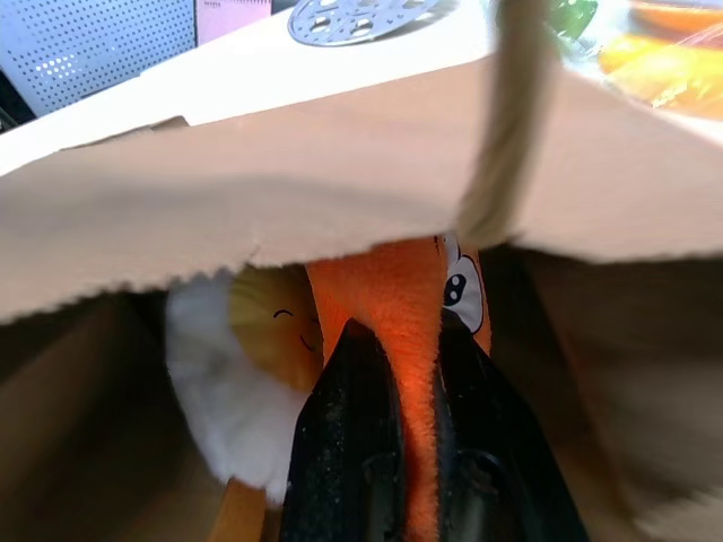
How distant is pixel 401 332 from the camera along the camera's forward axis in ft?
0.243

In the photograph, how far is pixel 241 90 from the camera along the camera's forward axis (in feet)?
1.583

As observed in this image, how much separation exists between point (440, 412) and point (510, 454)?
0.011m

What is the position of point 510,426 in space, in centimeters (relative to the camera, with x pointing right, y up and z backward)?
(2.2, -2.2, -6.4)

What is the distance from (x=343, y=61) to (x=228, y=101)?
13.1cm

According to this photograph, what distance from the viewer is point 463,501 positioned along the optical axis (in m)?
0.060

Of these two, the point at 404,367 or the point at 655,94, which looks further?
the point at 655,94

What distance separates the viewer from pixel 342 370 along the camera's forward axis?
0.071 m

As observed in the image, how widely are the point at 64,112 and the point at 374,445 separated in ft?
2.129

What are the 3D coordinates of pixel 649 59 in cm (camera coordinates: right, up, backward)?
(20.3, 14.9, -30.7)

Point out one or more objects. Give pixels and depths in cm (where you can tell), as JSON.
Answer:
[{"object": "orange carrot plush toy", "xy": [390, 289], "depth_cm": 7.8}, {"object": "white-and-yellow plush toy", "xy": [243, 363]}]

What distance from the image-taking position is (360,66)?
0.463m

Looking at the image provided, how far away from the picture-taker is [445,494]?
0.206ft

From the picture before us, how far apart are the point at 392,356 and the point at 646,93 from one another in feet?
1.076

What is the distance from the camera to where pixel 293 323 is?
0.129 metres

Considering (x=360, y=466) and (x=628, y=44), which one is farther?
(x=628, y=44)

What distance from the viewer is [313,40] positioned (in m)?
0.538

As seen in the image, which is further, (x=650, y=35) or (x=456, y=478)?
(x=650, y=35)
